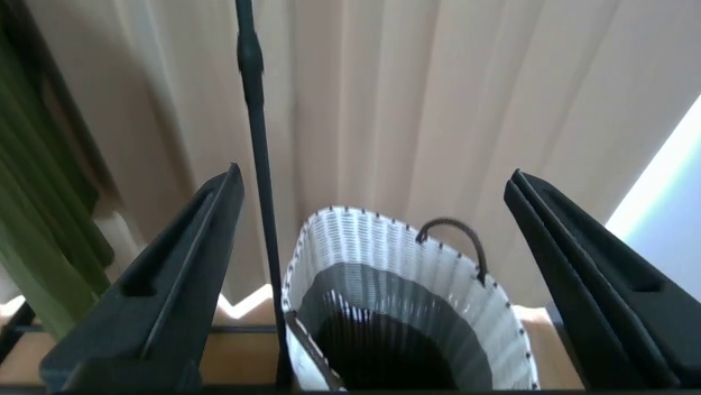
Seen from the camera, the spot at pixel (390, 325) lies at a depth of 33.6 inches.
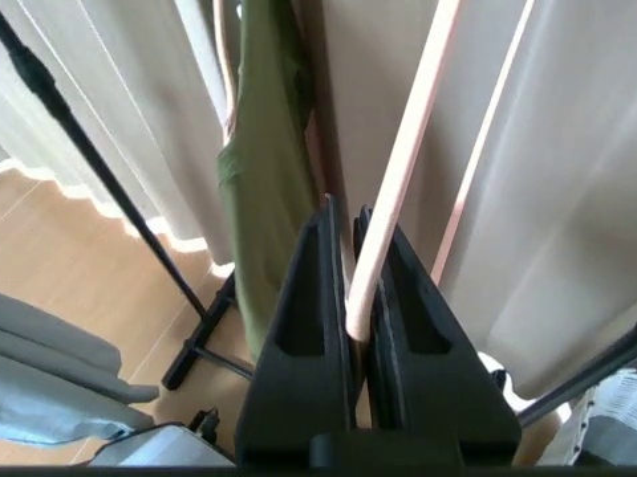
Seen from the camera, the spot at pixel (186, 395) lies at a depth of 42.5 inches.
